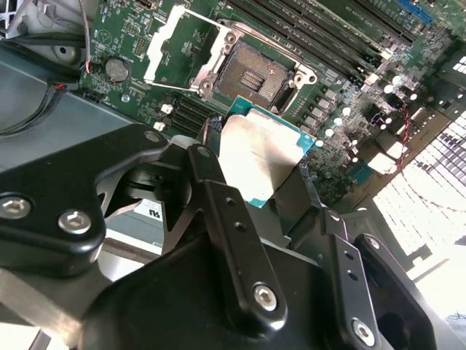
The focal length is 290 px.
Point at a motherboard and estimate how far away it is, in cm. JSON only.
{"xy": [338, 68], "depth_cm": 25.7}
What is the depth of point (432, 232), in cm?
22.4
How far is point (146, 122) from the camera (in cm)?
29.5
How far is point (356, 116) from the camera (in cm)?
28.5
